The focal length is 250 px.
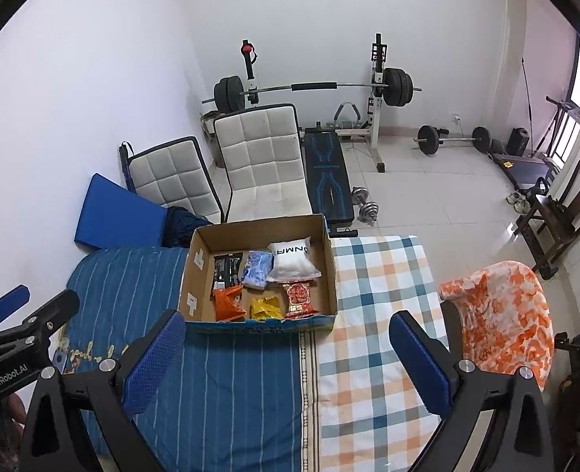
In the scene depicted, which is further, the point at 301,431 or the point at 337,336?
the point at 337,336

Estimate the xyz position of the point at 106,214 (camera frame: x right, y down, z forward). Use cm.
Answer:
(-74.1, -9.2, 80.0)

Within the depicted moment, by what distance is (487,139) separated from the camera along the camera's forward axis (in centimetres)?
186.9

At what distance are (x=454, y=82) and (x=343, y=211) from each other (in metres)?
1.810

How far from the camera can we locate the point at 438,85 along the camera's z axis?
1696 millimetres

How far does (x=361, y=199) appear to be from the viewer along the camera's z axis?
1.628 m

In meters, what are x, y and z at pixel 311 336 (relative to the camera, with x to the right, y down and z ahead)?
(0.050, 0.227, 0.530)

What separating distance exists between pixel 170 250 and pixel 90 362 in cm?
46.0

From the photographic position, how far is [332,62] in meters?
1.646

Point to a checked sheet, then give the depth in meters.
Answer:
(380, 330), 0.515 meters

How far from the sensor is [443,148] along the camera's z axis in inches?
82.54

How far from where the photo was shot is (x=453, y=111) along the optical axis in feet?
6.191

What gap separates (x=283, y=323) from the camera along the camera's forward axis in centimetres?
46.7

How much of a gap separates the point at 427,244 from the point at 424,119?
143.1 cm

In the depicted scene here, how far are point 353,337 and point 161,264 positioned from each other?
0.578m

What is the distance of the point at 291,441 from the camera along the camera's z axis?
0.385 meters

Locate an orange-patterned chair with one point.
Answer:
[505, 314]

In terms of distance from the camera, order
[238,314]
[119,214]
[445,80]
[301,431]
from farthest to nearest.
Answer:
[445,80]
[119,214]
[238,314]
[301,431]
